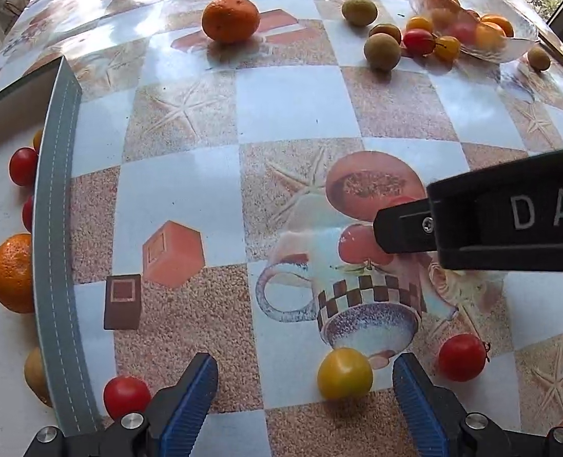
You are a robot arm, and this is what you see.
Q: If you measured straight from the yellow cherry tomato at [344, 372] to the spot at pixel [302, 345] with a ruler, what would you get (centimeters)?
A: approx. 2.3 cm
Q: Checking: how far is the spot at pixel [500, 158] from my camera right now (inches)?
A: approx. 6.6 in
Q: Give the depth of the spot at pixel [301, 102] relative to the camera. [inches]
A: approx. 6.8 in
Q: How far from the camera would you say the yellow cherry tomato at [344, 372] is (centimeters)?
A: approx. 10.7 cm
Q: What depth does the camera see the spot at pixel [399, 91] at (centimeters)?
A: approx. 18.2 cm
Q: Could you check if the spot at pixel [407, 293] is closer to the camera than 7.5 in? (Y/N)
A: Y
